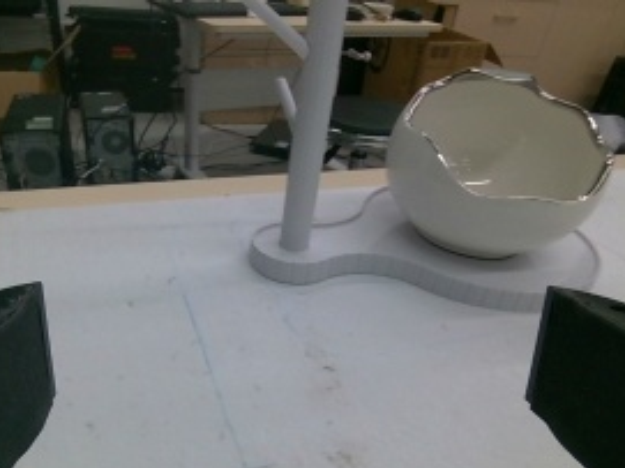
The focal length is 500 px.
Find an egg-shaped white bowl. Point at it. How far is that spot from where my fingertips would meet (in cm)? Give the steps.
Where the fingertips would meet: at (282, 309), depth ≈ 11.4 cm
Egg-shaped white bowl: at (499, 157), depth ≈ 37.4 cm
Forward = object depth - fingertip depth = 37.4 - 11.4 = 26.0 cm
Right of the fingertips ≈ 18.5 cm
Down from the fingertips ≈ -9.7 cm
Total distance = √(forward² + right² + down²) = √(26.0² + 18.5² + (-9.7)²) = 33.4 cm
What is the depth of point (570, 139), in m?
0.337
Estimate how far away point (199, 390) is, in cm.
24.5
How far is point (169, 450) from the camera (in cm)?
21.5
